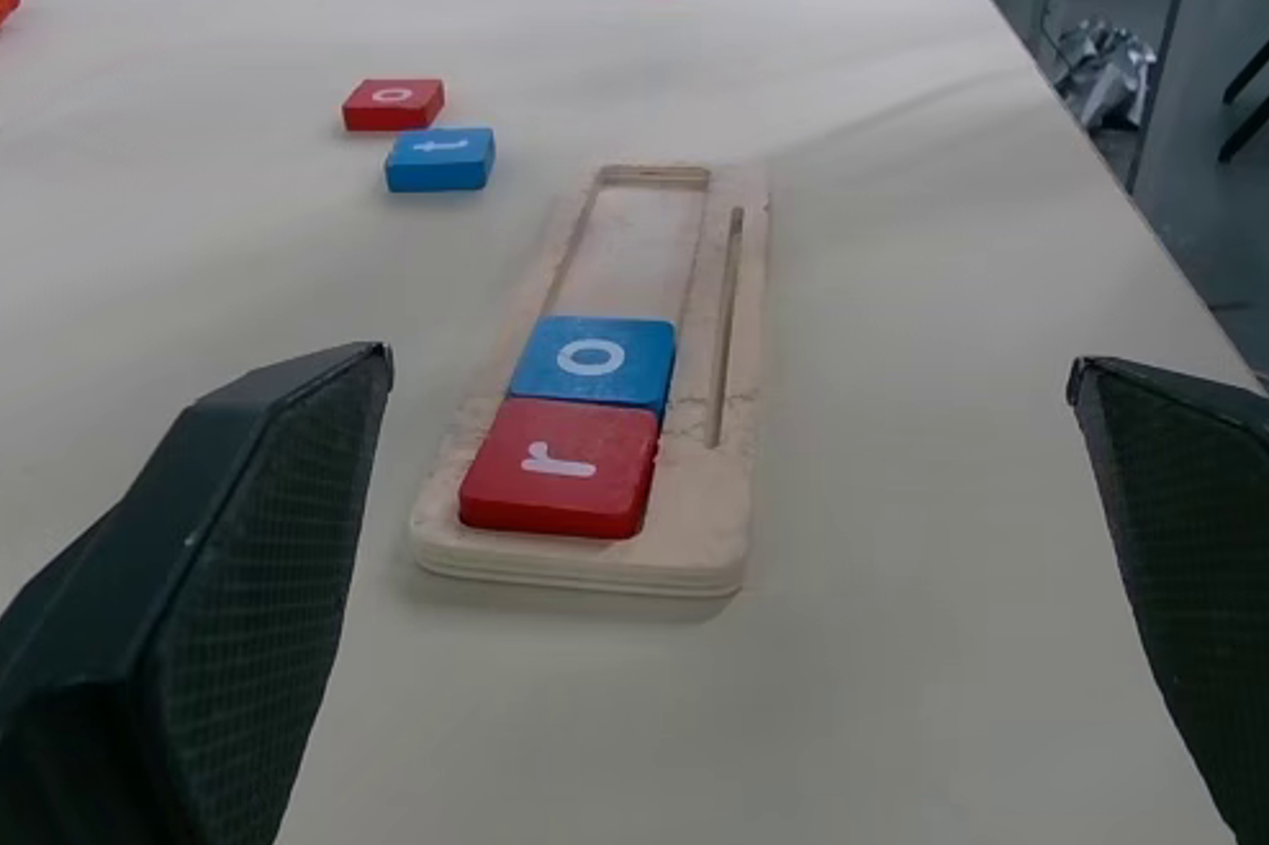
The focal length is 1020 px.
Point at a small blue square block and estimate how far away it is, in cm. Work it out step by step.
Pixel: (576, 355)
Edges: (525, 352), (671, 368)
Apparent span = √((671 - 525)² + (368 - 352)²) = 147 px
True span ≈ 3.0 cm
Depth = focal length · true span / apparent span = 1020 · 3.0 / 147 = 20.8 cm
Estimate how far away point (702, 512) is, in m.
0.17
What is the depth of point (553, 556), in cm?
16.5
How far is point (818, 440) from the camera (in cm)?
19.9
